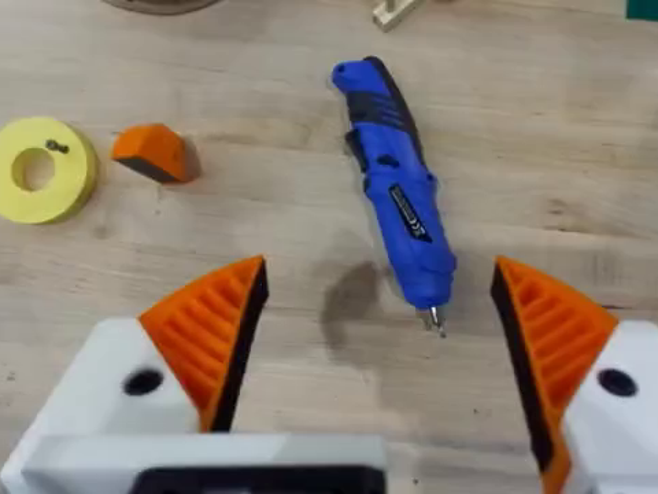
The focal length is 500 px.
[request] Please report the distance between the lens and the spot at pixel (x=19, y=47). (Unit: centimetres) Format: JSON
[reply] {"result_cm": 45.3}
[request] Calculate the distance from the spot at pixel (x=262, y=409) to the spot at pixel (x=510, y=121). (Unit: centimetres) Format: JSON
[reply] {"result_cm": 31.1}
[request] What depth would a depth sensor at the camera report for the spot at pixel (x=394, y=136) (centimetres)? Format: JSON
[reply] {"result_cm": 37.7}
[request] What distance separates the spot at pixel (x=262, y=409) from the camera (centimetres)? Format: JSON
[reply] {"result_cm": 40.7}
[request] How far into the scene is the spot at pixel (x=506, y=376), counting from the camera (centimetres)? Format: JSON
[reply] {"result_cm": 39.1}
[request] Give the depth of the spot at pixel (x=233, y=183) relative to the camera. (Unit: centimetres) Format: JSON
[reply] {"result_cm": 42.5}
